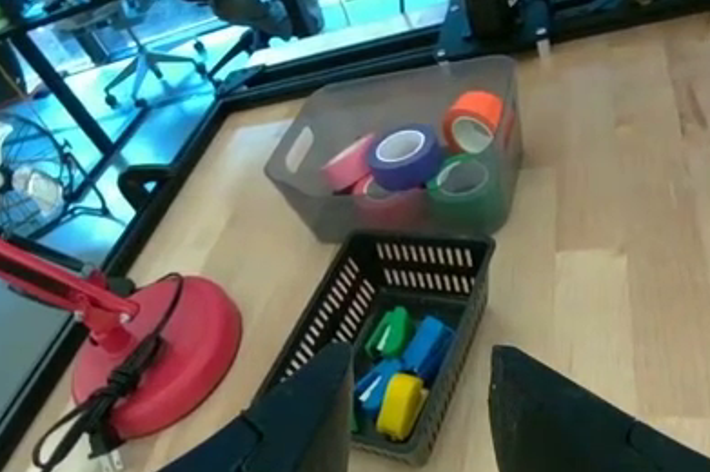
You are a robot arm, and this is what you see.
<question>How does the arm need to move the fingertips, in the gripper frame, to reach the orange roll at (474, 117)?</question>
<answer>Right 3.1 inches, up 0.3 inches and forward 15.5 inches.</answer>
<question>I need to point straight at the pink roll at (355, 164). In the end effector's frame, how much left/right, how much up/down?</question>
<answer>Left 0.7 inches and down 1.5 inches.</answer>
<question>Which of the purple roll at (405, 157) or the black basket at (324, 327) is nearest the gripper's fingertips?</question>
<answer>The black basket.</answer>
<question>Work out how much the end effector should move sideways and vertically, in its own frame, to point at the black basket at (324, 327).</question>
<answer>Left 1.5 inches and down 4.7 inches.</answer>
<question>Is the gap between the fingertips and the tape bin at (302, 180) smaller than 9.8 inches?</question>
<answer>No.</answer>
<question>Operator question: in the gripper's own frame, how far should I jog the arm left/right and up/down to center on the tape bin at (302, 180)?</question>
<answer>Left 2.6 inches and down 2.0 inches.</answer>
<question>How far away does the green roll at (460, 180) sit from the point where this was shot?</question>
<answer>Approx. 18.9 inches.</answer>
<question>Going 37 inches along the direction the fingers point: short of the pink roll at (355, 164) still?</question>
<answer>No.</answer>
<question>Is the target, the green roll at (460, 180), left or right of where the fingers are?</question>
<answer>Right.</answer>
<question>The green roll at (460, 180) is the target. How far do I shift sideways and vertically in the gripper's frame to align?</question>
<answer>Right 2.7 inches and down 1.7 inches.</answer>
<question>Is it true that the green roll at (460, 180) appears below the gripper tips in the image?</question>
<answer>No.</answer>
